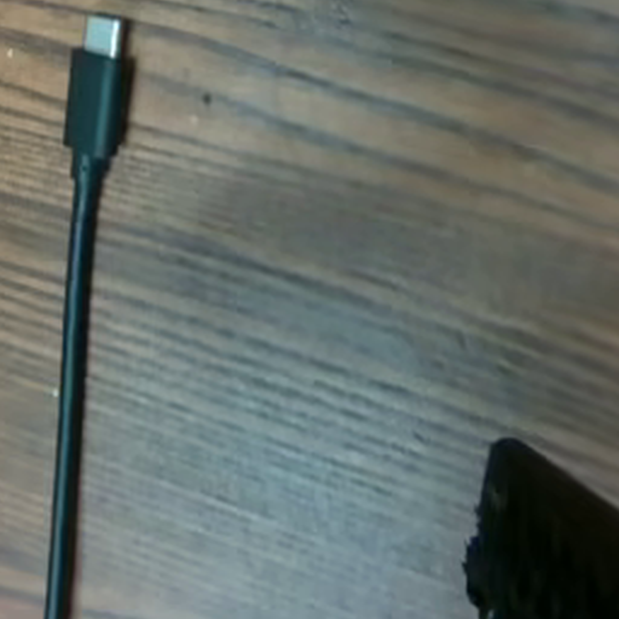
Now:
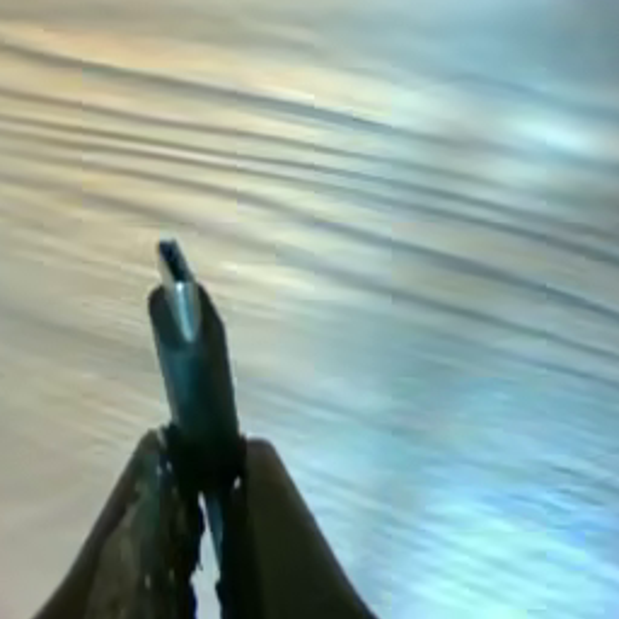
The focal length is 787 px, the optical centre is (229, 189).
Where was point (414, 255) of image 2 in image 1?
[371, 107]
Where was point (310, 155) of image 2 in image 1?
out of view
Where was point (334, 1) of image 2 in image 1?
out of view
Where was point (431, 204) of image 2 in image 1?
[395, 52]
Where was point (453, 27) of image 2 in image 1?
out of view
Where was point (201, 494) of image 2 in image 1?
on the gripper
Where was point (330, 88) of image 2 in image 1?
out of view
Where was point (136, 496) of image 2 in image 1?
on the gripper
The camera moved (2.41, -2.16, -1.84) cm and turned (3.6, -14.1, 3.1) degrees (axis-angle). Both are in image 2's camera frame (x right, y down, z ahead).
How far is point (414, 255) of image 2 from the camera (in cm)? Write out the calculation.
In image 1: (371, 107)
Lens distortion: small
Without the rotation = (371, 107) rotated by (-3.6, 14.1, -3.1) degrees = (580, 139)
Parallax in x = 580 - 414 = 166 px
Pixels from centre = 580 - 229 = 351 px
Depth = (focal length * move right - pixels from centre * move ahead) / parallax = (787 * 2.41 - 351 * (-1.84)) / 166 = (1896.67 - (-645.84)) / 166 = 2542.51 / 166 = 15.3 cm
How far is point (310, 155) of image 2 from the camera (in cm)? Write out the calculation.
In image 1: out of view, so can't triangulate
Depth ≈ 16.1 cm
